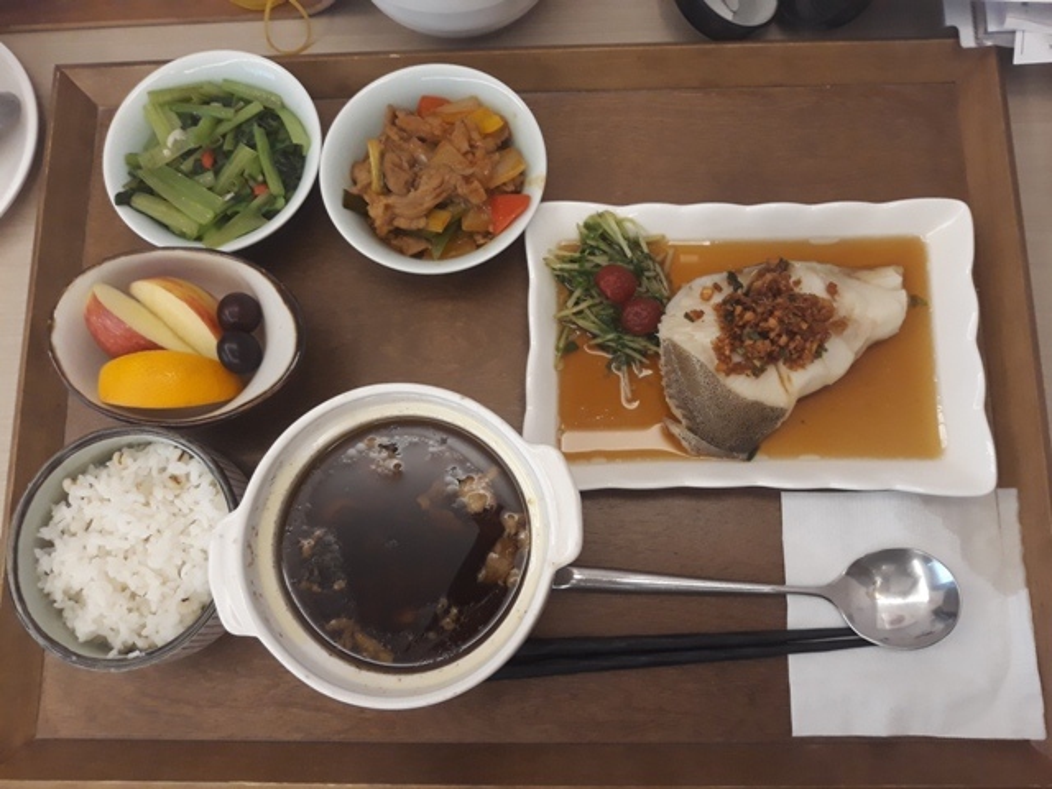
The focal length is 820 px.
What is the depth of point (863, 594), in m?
0.40
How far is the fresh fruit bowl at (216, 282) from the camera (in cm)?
42.8
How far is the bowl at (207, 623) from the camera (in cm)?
40.2
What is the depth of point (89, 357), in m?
0.40
